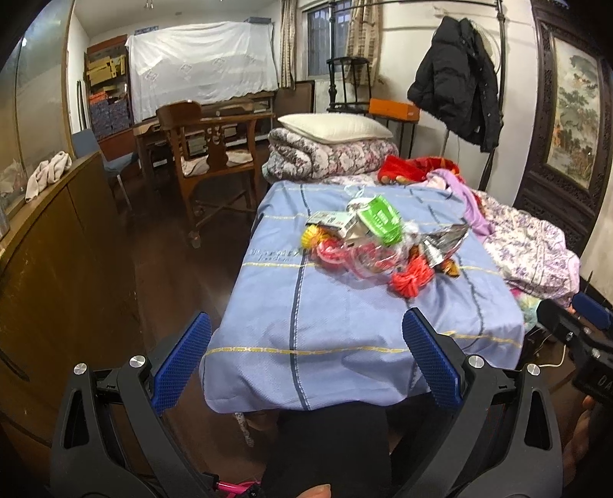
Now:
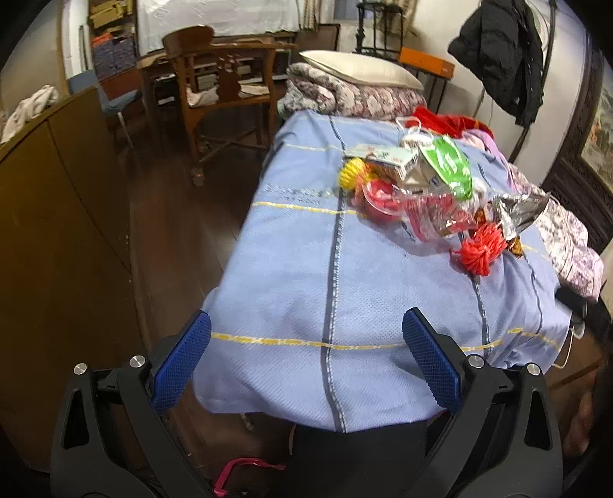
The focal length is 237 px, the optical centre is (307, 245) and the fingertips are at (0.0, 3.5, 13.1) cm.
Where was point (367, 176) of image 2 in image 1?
[321, 237]
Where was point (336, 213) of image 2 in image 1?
[300, 266]
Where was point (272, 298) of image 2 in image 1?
[256, 323]
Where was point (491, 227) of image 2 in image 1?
[418, 259]
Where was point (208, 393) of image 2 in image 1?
[215, 394]
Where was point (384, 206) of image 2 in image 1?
[330, 258]
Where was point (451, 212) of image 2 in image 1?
[379, 254]
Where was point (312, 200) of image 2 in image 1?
[283, 259]
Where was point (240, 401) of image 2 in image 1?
[237, 397]
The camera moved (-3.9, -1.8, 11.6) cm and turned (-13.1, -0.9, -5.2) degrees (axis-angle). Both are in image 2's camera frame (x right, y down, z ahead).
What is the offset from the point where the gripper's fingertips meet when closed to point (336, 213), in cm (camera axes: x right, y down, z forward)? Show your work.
Match in image 1: (300, 266)
Lens distortion: small
Corrected for the turn = (300, 266) rotated by (13.1, 0.9, 5.2) degrees = (304, 211)
Shift in x = 304 - 336 = -32 px
Pixels from centre = 304 - 307 = -3 px
Depth = (focal length · move right - pixels from centre · move ahead) / shift = (237 · (-3.9) - (-3) · 11.6) / (-32) = (-924.3 - (-34.8)) / (-32) = -889.5 / (-32) = 27.8 cm
Right of the camera = (x - centre x) · depth / focal length = (336 - 307) · 27.8 / 237 = 3.4 cm
Down from the camera = (y - centre y) · depth / focal length = (213 - 245) · 27.8 / 237 = -3.8 cm
From the fingertips = (right, down, depth) - fingertips = (3.4, -3.8, 27.8) - (0.0, 3.5, 13.1) = (3.4, -7.3, 14.7) cm
Would the fingertips close on that exact spot? no
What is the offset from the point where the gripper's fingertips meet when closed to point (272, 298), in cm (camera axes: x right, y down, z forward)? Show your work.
Match in image 1: (256, 323)
Lens distortion: too large to triangulate
Depth ≈ 20.3 cm
Right of the camera ≈ -3.1 cm
Down from the camera ≈ 4.7 cm
From the fingertips = (right, down, depth) - fingertips = (-3.1, 4.7, 20.3) - (0.0, 3.5, 13.1) = (-3.1, 1.2, 7.2) cm
Would the fingertips close on that exact spot? no
